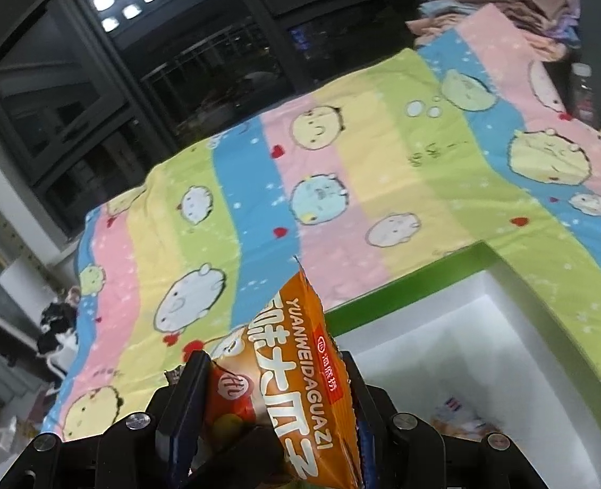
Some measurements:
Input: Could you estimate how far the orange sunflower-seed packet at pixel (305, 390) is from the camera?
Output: It's 0.089 m away.
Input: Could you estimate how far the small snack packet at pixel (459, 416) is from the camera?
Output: It's 0.186 m away.
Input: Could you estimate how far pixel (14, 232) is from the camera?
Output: It's 1.074 m away.
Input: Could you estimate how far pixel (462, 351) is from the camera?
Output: It's 0.269 m away.
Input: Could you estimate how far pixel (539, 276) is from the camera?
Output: It's 0.290 m away.
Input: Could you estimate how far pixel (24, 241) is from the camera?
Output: It's 1.118 m away.
